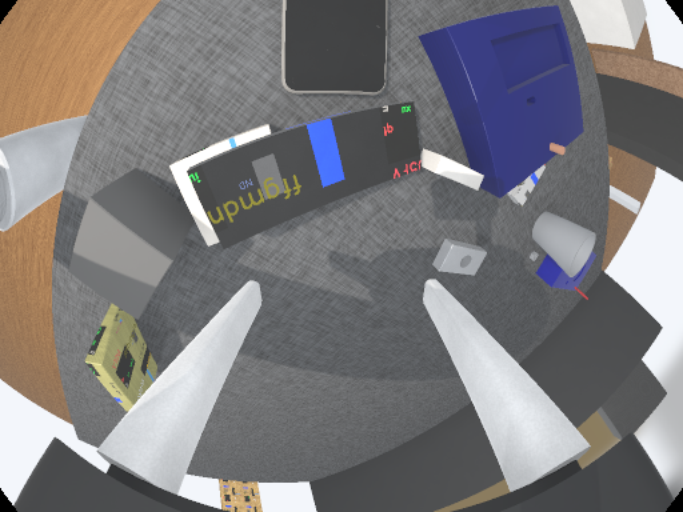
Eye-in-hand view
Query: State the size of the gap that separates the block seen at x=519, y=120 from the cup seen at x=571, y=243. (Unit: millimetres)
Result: 106 mm
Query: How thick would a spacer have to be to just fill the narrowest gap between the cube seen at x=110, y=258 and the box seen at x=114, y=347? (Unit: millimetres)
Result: 66 mm
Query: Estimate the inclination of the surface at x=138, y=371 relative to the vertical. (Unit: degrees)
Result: 0 deg
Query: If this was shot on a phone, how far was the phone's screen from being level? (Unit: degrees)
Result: 36 deg
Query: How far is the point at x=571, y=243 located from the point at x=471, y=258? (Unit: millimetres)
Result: 141 mm
